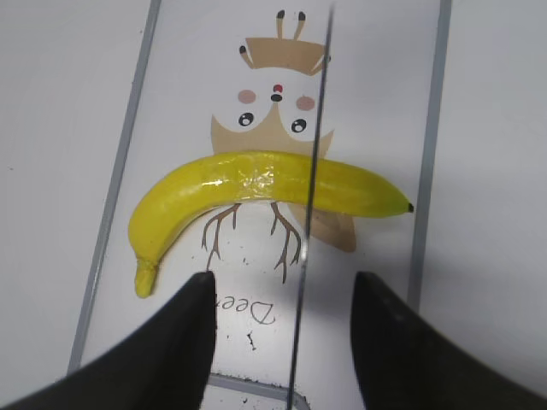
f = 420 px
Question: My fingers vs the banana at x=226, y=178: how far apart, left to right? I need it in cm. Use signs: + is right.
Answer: -3.3

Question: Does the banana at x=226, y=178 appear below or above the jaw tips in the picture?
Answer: above

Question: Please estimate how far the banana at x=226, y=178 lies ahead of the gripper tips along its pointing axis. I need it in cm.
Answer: 14.1

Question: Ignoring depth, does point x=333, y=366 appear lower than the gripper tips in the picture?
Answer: yes

